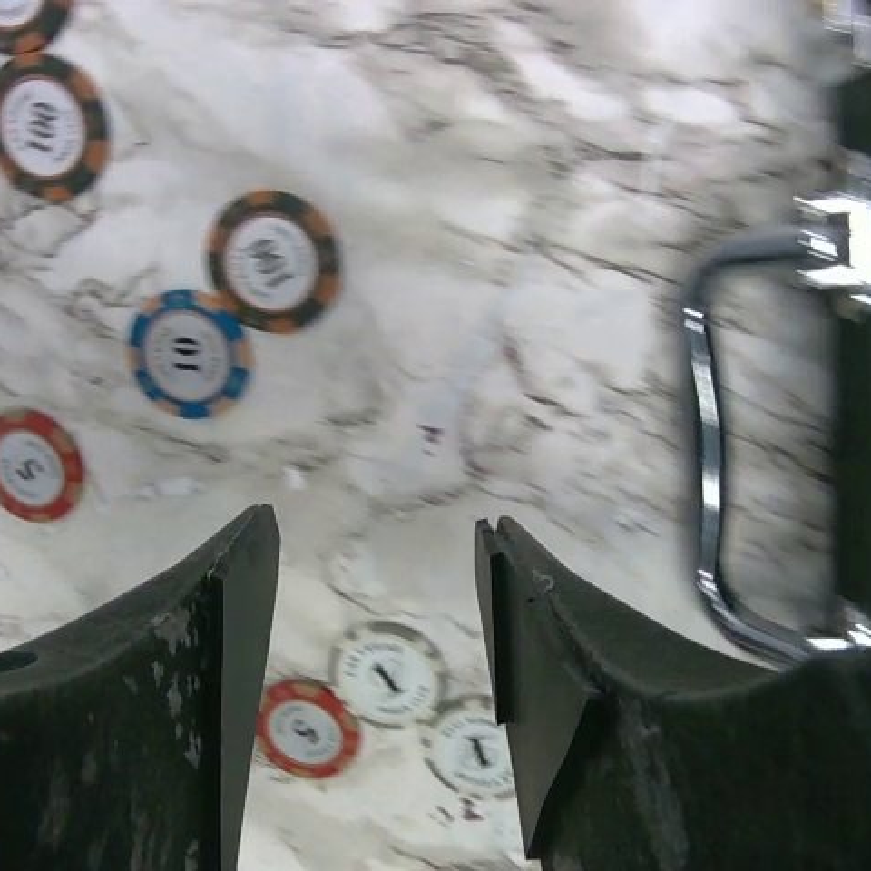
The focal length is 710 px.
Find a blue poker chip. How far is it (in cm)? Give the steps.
Position in the image: (189, 352)
Edges: (141, 307), (234, 400)
Span in the image = sqrt((234 - 141)^2 + (400 - 307)^2) = 132 px
Physical span: about 4.1 cm
Distance from the camera = focal length * physical span / span in the image = 710 * 4.1 / 132 = 22.1 cm
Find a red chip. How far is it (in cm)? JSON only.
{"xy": [31, 470], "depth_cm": 24.1}
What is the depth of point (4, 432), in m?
0.239
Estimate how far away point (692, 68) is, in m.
0.171
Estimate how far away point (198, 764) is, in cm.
9.7
